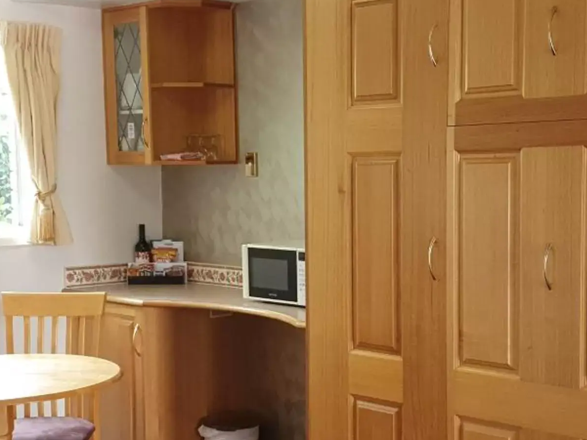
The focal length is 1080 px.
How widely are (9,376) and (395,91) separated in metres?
1.72

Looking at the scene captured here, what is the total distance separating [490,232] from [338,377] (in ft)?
2.98

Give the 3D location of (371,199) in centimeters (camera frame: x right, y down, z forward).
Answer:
(28, -7, 387)

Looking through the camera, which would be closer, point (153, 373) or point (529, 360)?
point (529, 360)

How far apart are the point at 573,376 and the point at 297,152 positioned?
2.14m

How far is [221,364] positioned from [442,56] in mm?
2228

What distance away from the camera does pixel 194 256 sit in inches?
224

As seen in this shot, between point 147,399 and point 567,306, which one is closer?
point 567,306

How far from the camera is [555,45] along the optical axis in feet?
10.7

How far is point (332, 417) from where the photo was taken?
4.07 m

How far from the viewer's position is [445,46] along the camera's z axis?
3.58m

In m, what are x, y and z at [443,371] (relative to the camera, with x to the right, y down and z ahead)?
(0.51, 0.52, 3.64)

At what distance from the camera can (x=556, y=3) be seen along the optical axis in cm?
324

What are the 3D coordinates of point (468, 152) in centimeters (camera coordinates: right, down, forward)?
(58, -22, 354)

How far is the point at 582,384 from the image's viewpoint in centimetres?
323

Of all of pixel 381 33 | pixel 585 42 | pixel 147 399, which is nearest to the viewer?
pixel 585 42

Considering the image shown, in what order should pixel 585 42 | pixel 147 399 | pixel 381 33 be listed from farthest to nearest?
pixel 147 399 > pixel 381 33 > pixel 585 42

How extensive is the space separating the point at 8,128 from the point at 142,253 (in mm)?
916

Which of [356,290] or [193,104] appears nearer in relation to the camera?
[356,290]

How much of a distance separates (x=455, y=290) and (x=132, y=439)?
2115 millimetres

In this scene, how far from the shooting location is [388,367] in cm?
384

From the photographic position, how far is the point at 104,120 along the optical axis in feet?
18.4

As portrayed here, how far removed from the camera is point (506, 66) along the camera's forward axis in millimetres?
3405
